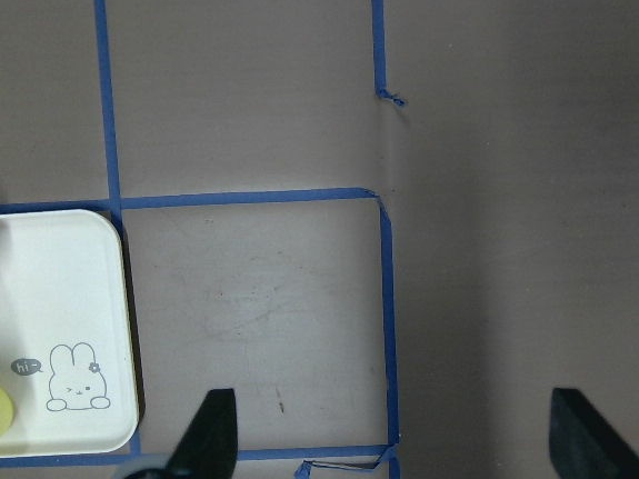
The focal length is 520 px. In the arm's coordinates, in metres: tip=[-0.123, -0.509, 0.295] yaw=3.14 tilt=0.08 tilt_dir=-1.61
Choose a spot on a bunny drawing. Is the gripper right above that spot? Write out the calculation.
Bunny drawing: at (78, 383)
Where the gripper would land: (374, 266)
Offset right in the picture ≈ -0.274 m
Offset up in the picture ≈ -0.102 m
Picture right, in the arm's axes = (cos(yaw), sin(yaw)) = (cos(3.14), sin(3.14)) = (-1.000, 0.002)
Picture up, in the arm's axes = (-sin(yaw), cos(yaw)) = (-0.002, -1.000)
Move = offset right × picture right + offset up × picture up = -0.274 × (-1.000, 0.002) + (-0.102) × (-0.002, -1.000) = (0.274, 0.101) m
Target = tip + move = (-0.123, -0.509) + (0.274, 0.101) = (0.151, -0.408) m
Length of the move = √(0.274² + 0.101²) = 0.292 m
Lined up (within 0.02 m)? 0.292 ≥ 0.02, so no
